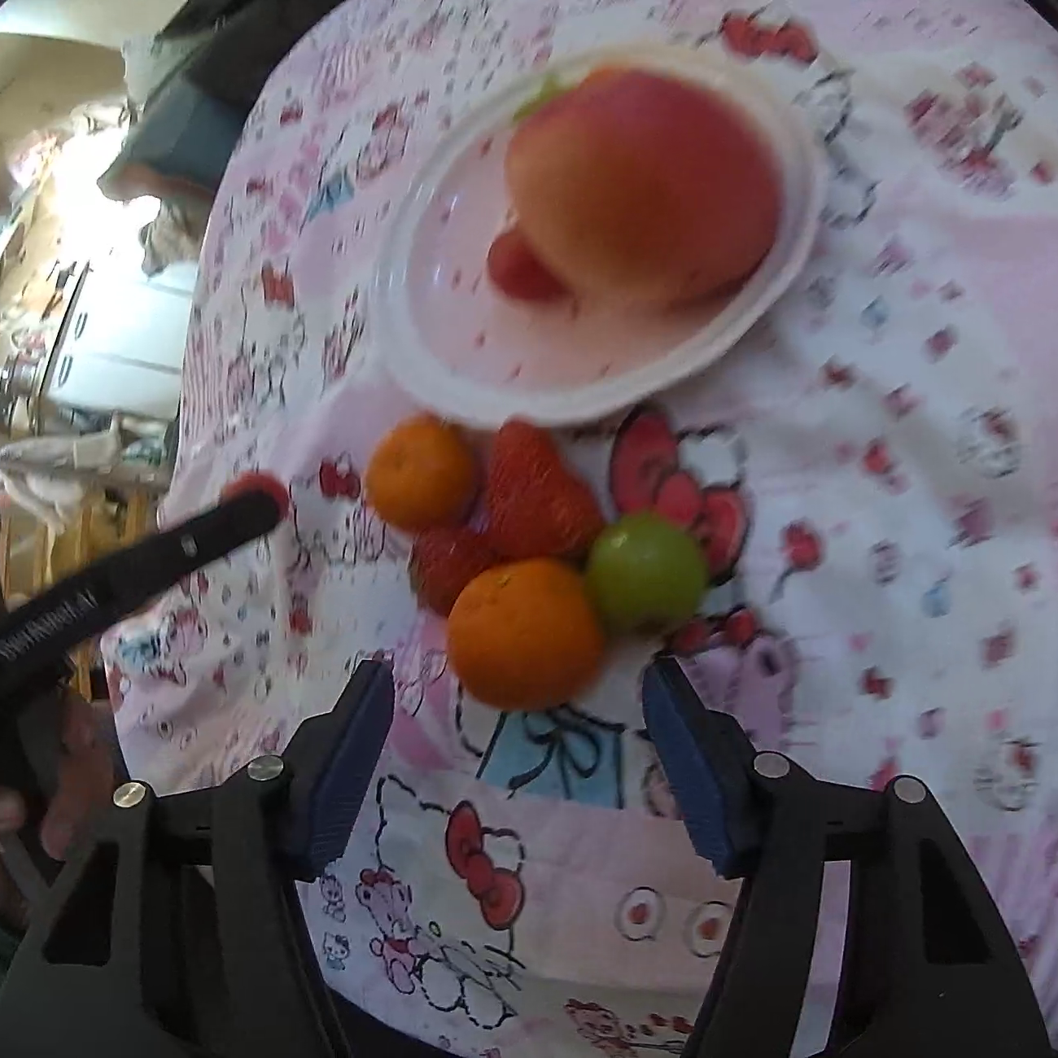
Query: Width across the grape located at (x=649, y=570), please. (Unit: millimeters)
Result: For the grape located at (x=649, y=570), the width is 31 millimeters.
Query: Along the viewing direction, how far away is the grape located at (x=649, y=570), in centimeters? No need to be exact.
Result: In camera coordinates, the grape located at (x=649, y=570) has a depth of 12 centimeters.
